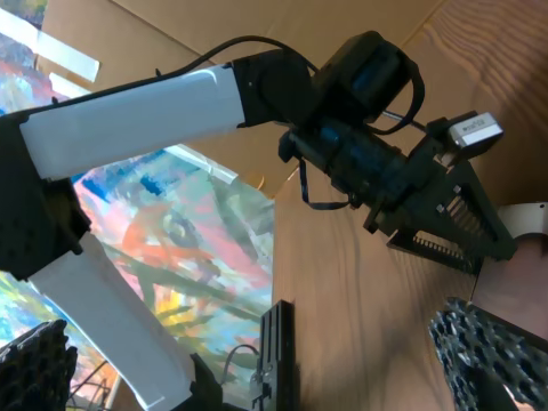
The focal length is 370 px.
Input: Looking at the image, is the phone situated on the gripper's left or right? Tell me briefly.
Output: Right!
